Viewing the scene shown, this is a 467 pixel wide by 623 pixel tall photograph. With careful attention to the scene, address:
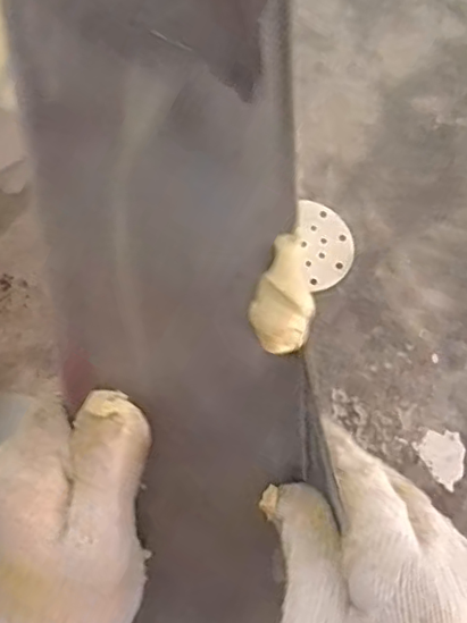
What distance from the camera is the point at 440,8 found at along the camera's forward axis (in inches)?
43.50

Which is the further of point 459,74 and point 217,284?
point 459,74

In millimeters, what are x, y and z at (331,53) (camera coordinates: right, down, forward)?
(147, -393, 1020)

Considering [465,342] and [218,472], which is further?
[465,342]

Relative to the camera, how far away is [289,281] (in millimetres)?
244

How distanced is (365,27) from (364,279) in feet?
1.384

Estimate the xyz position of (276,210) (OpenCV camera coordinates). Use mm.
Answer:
(15, -37, 244)

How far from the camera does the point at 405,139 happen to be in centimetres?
101.7

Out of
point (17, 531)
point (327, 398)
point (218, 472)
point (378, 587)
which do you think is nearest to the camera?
point (378, 587)

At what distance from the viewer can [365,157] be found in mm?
992

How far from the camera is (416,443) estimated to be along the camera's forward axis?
34.38 inches

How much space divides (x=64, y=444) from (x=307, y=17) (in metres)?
0.944

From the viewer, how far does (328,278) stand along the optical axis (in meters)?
0.935

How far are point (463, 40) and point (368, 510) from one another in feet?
3.374

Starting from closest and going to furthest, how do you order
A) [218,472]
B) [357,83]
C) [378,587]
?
[378,587]
[218,472]
[357,83]

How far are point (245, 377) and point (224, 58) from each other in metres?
0.120

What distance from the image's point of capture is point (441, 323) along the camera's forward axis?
37.01 inches

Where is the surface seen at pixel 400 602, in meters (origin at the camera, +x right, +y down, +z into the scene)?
(0.053, 0.093, 0.220)

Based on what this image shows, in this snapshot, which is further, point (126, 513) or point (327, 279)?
point (327, 279)

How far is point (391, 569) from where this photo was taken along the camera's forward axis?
226mm

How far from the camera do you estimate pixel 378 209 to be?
981 mm

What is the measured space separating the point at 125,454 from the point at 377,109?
876mm
